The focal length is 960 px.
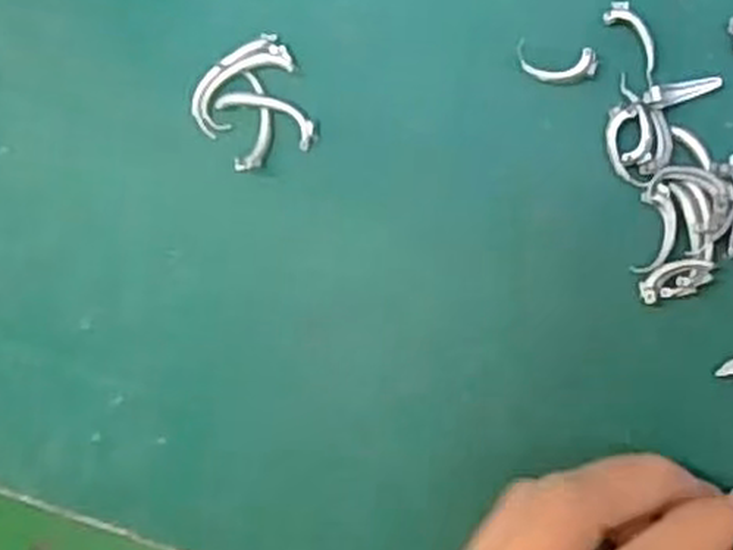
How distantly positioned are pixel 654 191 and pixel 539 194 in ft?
0.100

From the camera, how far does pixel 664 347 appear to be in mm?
239

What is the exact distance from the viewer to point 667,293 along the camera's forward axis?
238mm

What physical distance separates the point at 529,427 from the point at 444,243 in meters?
0.054

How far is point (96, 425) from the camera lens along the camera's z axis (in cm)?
28.6

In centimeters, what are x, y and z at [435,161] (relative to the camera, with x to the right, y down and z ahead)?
(1.9, -3.1, 26.0)

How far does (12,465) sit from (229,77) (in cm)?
12.4

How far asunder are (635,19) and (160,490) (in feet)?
0.594

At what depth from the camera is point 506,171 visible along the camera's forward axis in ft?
0.836

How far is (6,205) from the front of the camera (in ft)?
0.971

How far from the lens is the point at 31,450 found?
29.1cm

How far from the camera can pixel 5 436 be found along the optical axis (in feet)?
0.961

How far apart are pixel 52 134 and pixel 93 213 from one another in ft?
0.088

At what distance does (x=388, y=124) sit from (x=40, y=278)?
0.109 meters

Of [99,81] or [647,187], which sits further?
[99,81]

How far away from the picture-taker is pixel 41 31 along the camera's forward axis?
297 mm

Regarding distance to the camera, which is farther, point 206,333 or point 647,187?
point 206,333

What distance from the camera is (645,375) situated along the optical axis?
240 millimetres

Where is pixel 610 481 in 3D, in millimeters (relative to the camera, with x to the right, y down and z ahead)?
(54, 46, 211)

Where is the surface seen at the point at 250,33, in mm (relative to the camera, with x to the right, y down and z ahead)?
(-32, -68, 277)

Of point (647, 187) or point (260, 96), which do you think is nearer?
point (647, 187)
